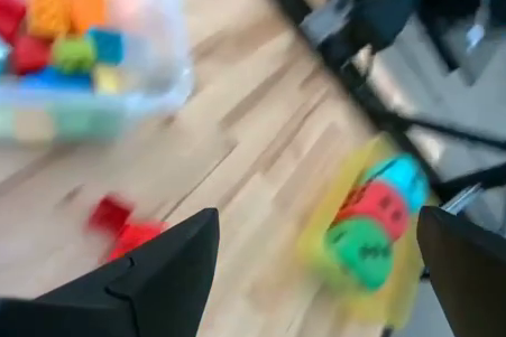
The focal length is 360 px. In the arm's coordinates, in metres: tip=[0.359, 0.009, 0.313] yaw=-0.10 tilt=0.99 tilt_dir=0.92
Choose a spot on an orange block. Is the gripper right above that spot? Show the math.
Orange block: pixel (47, 10)
Where the gripper would land: (85, 295)
Gap right in the picture ≈ -0.104 m
Gap up in the picture ≈ 0.274 m
Picture right, in the arm's axes = (cos(yaw), sin(yaw)) = (cos(-0.10), sin(-0.10)) = (0.995, -0.100)
Picture up, in the arm's axes = (-sin(yaw), cos(yaw)) = (0.100, 0.995)
Move = gap right × picture right + gap up × picture up = -0.104 × (0.995, -0.100) + 0.274 × (0.100, 0.995) = (-0.076, 0.283) m
Target = tip + move = (0.359, 0.009) + (-0.076, 0.283) = (0.283, 0.292) m
Distance to move = √((-0.076)² + 0.283²) = 0.293 m
Lined up (within 0.02 m)? 0.293 ≥ 0.02, so no
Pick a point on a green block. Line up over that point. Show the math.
Green block: pixel (73, 48)
Where the gripper would land: (85, 295)
Gap right in the picture ≈ -0.072 m
Gap up in the picture ≈ 0.212 m
Picture right, in the arm's axes = (cos(yaw), sin(yaw)) = (cos(-0.10), sin(-0.10)) = (0.995, -0.100)
Picture up, in the arm's axes = (-sin(yaw), cos(yaw)) = (0.100, 0.995)
Move = gap right × picture right + gap up × picture up = -0.072 × (0.995, -0.100) + 0.212 × (0.100, 0.995) = (-0.050, 0.218) m
Target = tip + move = (0.359, 0.009) + (-0.050, 0.218) = (0.309, 0.227) m
Distance to move = √((-0.050)² + 0.218²) = 0.224 m
Lined up before the move (within 0.02 m)? 0.224 ≥ 0.02, so no
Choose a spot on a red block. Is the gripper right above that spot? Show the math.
Red block: pixel (374, 200)
Where the gripper would land: (85, 295)
Gap right in the picture ≈ 0.339 m
Gap up in the picture ≈ 0.145 m
Picture right, in the arm's axes = (cos(yaw), sin(yaw)) = (cos(-0.10), sin(-0.10)) = (0.995, -0.100)
Picture up, in the arm's axes = (-sin(yaw), cos(yaw)) = (0.100, 0.995)
Move = gap right × picture right + gap up × picture up = 0.339 × (0.995, -0.100) + 0.145 × (0.100, 0.995) = (0.352, 0.110) m
Target = tip + move = (0.359, 0.009) + (0.352, 0.110) = (0.711, 0.119) m
Distance to move = √(0.352² + 0.110²) = 0.369 m
Lined up (within 0.02 m)? 0.369 ≥ 0.02, so no
